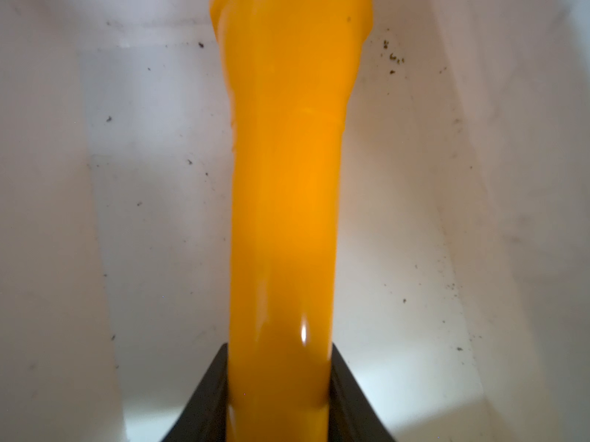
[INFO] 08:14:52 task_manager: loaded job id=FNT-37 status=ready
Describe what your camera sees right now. A glossy orange object, long and rounded with a wider end at the top, runs down the middle of the view between two dark gripper fingers at the bottom edge. Behind it is a pale, white or off-white surface with raised sides, like the inside of a container or drawer. Small dark specks are scattered over the pale surface.
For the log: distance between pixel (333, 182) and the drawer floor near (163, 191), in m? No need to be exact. ~0.08 m
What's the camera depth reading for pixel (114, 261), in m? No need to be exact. ~0.10 m
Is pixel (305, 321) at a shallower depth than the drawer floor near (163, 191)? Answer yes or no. yes
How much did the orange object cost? The photo can't tell me that.
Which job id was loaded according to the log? FNT-37
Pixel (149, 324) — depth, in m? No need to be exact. ~0.11 m
